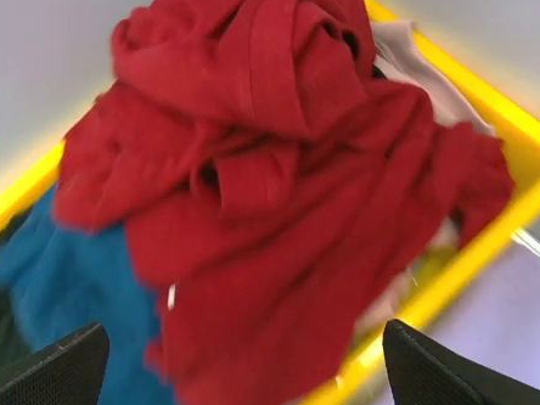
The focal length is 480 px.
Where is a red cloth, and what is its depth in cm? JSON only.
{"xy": [277, 179], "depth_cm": 20.4}
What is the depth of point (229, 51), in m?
0.202
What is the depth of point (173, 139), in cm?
21.5
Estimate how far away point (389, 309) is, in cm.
27.2
